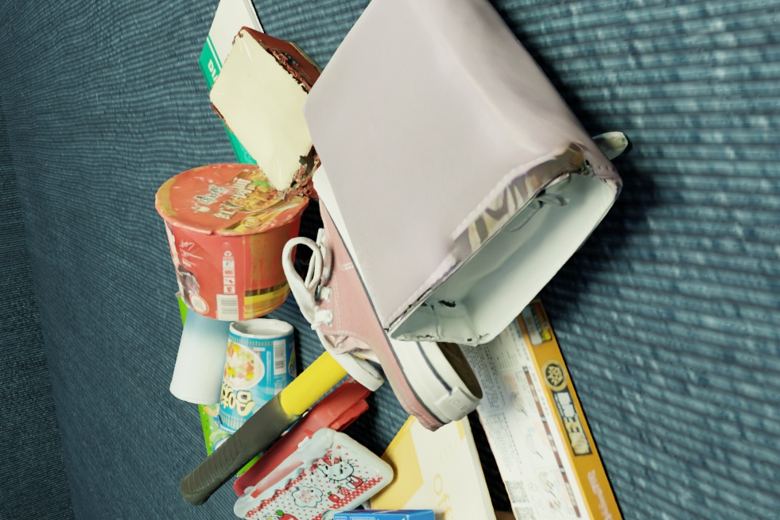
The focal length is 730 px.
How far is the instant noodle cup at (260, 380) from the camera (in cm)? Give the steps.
Opposite edges: (250, 319), (235, 431)
True size parallel to the image plane ≈ 12.4 cm
Apparent size = sqrt((250 - 235)^2 + (431 - 319)^2) = 113 px
Distance = focal length * true size / apparent size = 730 * 12.4 / 113 = 80.1 cm
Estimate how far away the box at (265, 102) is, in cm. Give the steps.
Opposite edges: (279, 39), (277, 190)
True size parallel to the image plane ≈ 13.2 cm
Apparent size = sqrt((279 - 277)^2 + (190 - 39)^2) = 151 px
Distance = focal length * true size / apparent size = 730 * 13.2 / 151 = 63.8 cm
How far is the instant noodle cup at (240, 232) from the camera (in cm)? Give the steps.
Opposite edges: (231, 162), (231, 321)
True size parallel to the image plane ≈ 15.1 cm
Apparent size = 321 - 162 = 159 px
Distance = focal length * true size / apparent size = 730 * 15.1 / 159 = 69.3 cm
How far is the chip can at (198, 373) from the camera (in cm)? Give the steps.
Opposite edges: (205, 317), (207, 454)
True size parallel to the image plane ≈ 17.0 cm
Apparent size = sqrt((207 - 205)^2 + (454 - 317)^2) = 137 px
Distance = focal length * true size / apparent size = 730 * 17.0 / 137 = 90.6 cm
